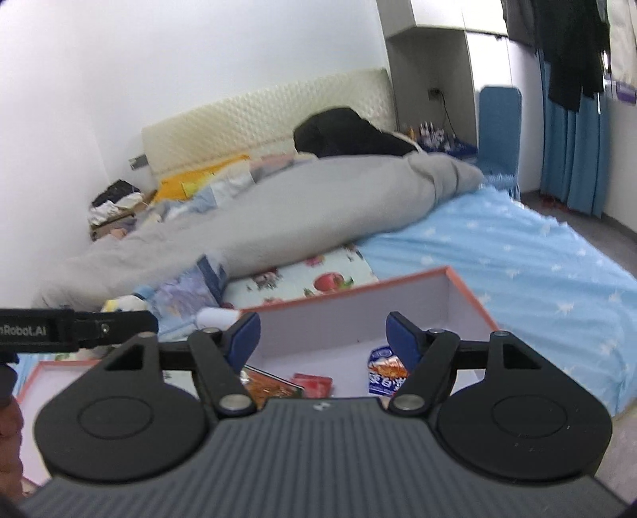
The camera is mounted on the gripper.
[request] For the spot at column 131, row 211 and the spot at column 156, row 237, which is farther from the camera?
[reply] Depth comparison of the spot at column 131, row 211 and the spot at column 156, row 237: the farther is the spot at column 131, row 211.
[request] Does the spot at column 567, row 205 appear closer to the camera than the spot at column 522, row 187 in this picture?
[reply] yes
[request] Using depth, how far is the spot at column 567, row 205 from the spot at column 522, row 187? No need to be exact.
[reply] Between the spot at column 567, row 205 and the spot at column 522, row 187, the distance is 0.4 m.
